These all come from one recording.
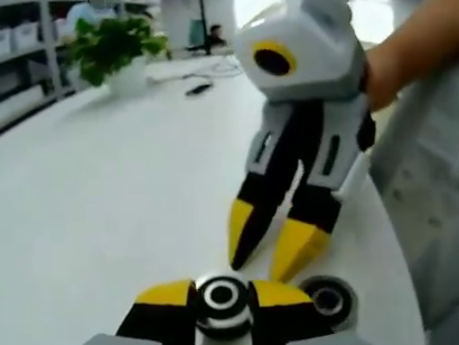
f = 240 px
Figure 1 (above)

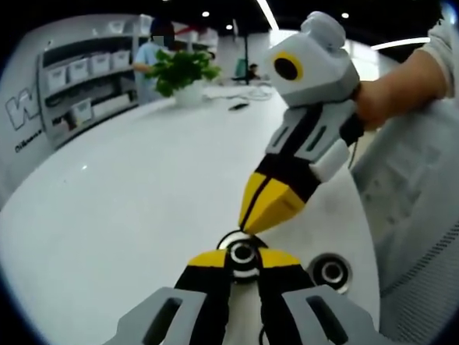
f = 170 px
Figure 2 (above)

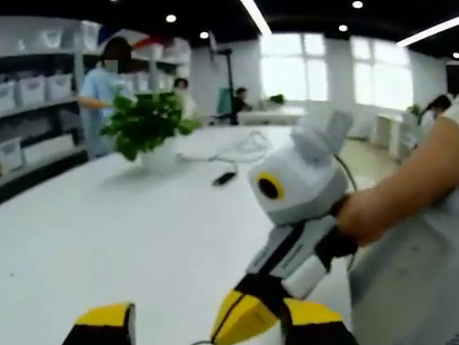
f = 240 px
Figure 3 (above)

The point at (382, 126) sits 399.2cm from the camera.
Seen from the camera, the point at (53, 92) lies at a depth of 167.3cm.
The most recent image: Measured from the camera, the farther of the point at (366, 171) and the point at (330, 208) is the point at (366, 171).
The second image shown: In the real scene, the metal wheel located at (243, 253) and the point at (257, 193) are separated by 5.0cm, point to point.
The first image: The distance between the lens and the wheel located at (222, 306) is 11.8cm.
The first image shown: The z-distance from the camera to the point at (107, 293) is 14.3cm.
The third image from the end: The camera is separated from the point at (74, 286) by 14.5cm.
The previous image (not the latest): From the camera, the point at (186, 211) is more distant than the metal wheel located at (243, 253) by 6.6cm.
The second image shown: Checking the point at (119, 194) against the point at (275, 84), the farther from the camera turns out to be the point at (119, 194).
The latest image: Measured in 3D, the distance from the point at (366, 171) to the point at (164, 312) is 339.8cm.
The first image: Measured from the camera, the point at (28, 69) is 176.7cm away.
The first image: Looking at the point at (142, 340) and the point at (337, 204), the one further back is the point at (337, 204).
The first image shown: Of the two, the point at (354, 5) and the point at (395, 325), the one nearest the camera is the point at (395, 325).
